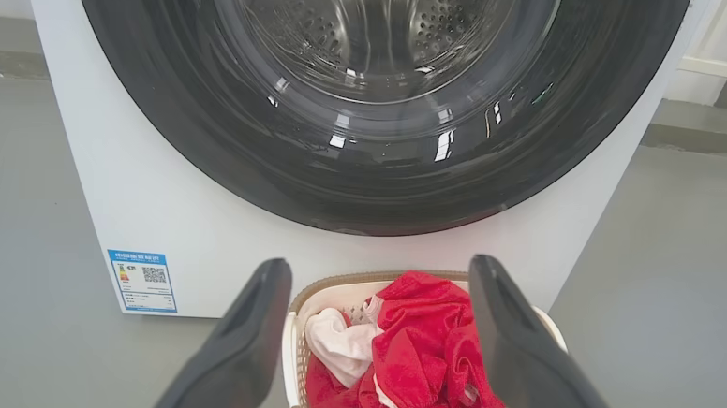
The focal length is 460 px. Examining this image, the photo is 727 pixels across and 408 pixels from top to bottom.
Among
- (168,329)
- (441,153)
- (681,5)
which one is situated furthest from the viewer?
(168,329)

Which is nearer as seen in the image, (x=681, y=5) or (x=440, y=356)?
(x=681, y=5)

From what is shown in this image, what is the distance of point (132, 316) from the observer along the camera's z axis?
61.6cm

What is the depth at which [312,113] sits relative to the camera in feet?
1.55

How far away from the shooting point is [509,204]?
48.4cm

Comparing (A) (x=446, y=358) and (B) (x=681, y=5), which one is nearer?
(B) (x=681, y=5)

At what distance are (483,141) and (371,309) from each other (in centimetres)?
24.5

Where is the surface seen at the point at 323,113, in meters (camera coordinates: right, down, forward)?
(-0.042, -0.095, 0.479)

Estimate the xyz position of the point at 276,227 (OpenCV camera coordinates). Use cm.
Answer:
(-10.7, 3.0, 56.8)

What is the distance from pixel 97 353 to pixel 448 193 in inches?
18.29

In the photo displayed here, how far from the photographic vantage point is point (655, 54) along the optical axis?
1.268 ft

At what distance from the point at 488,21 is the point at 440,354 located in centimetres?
35.5

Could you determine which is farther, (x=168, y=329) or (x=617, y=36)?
(x=168, y=329)

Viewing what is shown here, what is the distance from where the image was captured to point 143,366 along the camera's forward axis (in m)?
0.56

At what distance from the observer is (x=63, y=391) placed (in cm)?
51.9

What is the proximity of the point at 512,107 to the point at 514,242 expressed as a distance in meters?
0.17

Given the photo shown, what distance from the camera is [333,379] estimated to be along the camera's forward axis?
0.55 metres

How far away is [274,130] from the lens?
460 mm

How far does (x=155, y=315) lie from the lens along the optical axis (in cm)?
62.6

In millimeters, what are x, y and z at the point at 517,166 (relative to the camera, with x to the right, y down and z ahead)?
(157, -39, 462)

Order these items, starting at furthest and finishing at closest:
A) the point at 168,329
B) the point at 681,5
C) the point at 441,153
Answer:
1. the point at 168,329
2. the point at 441,153
3. the point at 681,5

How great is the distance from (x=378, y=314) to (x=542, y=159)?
0.865ft

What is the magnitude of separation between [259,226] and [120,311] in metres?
0.24
